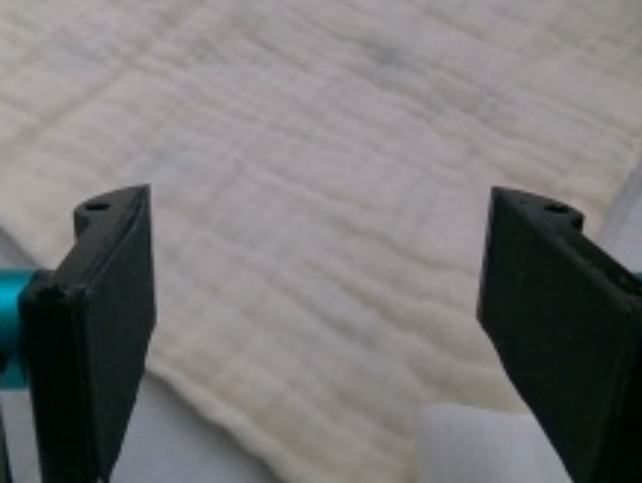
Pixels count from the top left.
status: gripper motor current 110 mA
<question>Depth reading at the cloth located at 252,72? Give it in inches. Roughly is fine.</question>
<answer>8 in</answer>
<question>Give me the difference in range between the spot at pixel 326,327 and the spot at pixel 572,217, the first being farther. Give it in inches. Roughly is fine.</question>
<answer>2 in</answer>
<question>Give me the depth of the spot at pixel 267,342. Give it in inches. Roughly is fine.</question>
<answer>6 in</answer>
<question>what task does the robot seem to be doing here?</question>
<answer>It looks like the open gripper is being positioned over a cloth, possibly to pick it up or fold it.</answer>
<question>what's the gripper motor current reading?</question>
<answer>The gripper motor current is 110 mA.</answer>
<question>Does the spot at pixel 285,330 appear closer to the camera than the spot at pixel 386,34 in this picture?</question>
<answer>yes</answer>
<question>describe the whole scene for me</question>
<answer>Two black gripper jaws come in from the left and right sides with a gap between them, and a teal part shows at the left edge. Below them a crinkled cream cloth is spread over a pale surface. A plain white piece of something is partly visible at the bottom, near the right jaw.</answer>
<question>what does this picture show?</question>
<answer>A pair of black gripper jaws, held open, over a wrinkled cream-coloured cloth.</answer>
